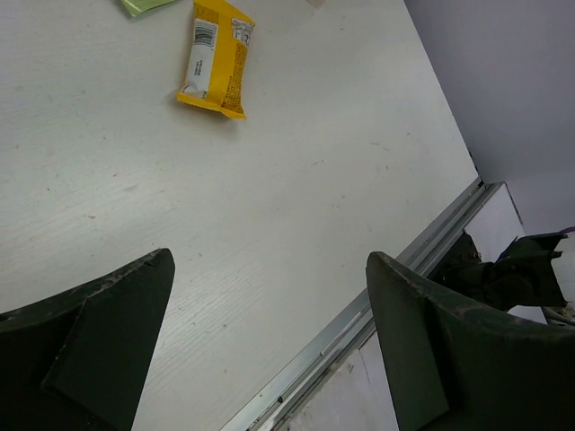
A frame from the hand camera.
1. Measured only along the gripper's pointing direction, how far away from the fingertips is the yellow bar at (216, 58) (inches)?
About 9.2 in, forward only.
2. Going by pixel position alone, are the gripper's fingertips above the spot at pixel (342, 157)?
No.
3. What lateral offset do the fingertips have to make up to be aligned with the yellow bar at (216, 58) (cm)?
It's 5.5 cm left.
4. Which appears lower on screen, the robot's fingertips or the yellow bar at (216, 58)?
In the photo, the robot's fingertips appear lower than the yellow bar at (216, 58).
